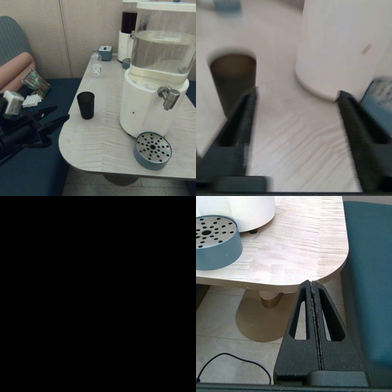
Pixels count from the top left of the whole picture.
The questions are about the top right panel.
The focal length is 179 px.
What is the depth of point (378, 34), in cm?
29.8
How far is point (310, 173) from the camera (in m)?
0.289
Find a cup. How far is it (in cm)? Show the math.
Pixel: (233, 79)
Opposite edges: (216, 89), (255, 76)
Apparent size = sqrt((255 - 216)**2 + (89 - 76)**2) = 41 px
True size ~ 7.2 cm
Distance from the camera = focal length * true size / apparent size = 179 * 7.2 / 41 = 31.4 cm
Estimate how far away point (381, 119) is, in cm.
35.6
